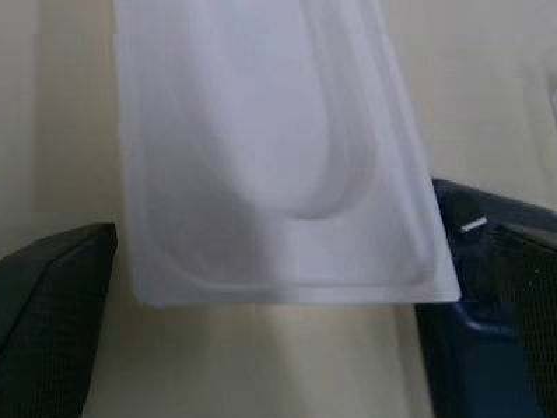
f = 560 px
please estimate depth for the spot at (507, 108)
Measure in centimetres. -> 21.0 centimetres from the camera.
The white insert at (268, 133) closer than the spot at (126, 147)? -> no
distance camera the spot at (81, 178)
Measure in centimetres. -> 10.4 centimetres or so.
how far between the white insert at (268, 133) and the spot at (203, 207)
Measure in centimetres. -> roughly 3.0 centimetres
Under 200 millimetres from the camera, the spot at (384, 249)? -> yes
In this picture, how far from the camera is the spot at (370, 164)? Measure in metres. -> I'd estimate 0.141 metres.
